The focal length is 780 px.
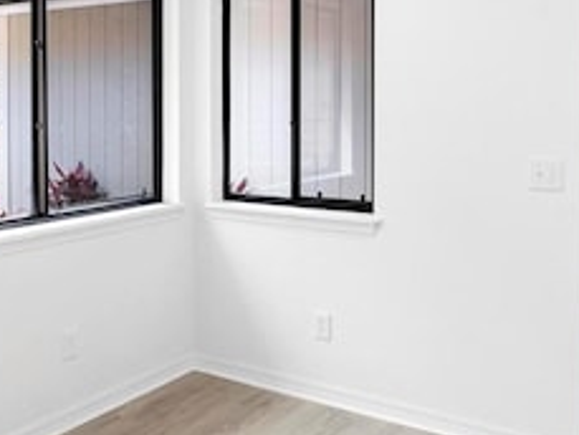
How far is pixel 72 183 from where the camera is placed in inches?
144

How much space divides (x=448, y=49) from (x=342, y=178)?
38.5 inches

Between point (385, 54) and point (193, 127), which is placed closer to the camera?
point (385, 54)

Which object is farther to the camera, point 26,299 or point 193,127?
point 193,127

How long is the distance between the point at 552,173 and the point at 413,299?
828mm

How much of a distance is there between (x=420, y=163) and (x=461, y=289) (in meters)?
0.56

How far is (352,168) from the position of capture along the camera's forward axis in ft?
13.1

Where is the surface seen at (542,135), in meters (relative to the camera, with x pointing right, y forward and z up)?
(1.00, 3.13, 0.34)

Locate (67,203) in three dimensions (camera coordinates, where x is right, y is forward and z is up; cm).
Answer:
(-104, 361, 8)

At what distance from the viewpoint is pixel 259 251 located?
395 cm

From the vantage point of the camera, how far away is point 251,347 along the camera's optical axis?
159 inches

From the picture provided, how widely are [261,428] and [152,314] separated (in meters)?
0.81

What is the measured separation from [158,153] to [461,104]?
62.7 inches

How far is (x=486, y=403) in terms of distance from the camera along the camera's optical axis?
3.41m

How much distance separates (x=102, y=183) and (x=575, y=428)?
232cm

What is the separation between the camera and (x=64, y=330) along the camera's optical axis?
3392 millimetres

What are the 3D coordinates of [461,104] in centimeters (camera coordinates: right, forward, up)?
(72, 328, 48)

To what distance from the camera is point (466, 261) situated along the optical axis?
3.37 meters

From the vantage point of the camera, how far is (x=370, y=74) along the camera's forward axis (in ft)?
12.1

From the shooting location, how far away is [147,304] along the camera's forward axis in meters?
3.88

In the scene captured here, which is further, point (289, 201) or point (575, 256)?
point (289, 201)
